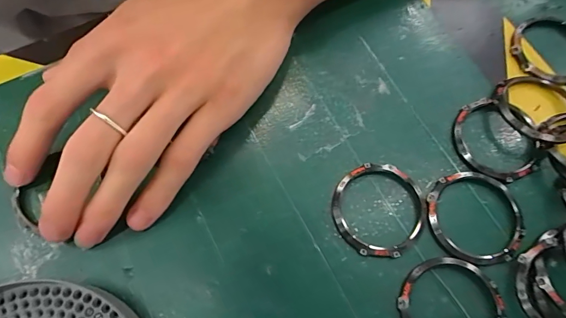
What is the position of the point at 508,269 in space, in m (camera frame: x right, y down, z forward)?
(0.111, 0.054, 0.187)

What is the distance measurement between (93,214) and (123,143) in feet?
0.122

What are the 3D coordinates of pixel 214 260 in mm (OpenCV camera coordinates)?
(-34, 50, 188)

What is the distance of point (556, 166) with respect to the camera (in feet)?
0.659

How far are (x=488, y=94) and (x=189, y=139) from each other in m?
0.167

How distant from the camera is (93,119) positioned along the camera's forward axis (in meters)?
0.163

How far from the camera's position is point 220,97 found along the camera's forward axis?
18.6 cm

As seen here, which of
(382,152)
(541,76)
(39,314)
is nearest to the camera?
(39,314)

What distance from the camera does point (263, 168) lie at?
0.202 meters

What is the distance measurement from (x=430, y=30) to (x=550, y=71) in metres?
0.072

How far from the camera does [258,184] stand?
20.0cm

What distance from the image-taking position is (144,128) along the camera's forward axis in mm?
171

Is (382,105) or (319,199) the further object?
(382,105)

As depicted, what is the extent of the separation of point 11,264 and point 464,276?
220mm

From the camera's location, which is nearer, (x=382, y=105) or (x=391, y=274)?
(x=391, y=274)

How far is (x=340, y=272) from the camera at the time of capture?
0.186 metres

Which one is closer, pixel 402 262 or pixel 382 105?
pixel 402 262

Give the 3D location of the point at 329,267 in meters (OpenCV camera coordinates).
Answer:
(0.023, 0.053, 0.186)

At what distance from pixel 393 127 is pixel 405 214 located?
0.051 metres

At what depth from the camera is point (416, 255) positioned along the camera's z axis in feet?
0.620

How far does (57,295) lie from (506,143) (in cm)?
24.2

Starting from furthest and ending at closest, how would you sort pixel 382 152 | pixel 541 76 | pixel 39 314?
pixel 541 76 → pixel 382 152 → pixel 39 314

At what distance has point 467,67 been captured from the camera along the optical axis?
0.233m
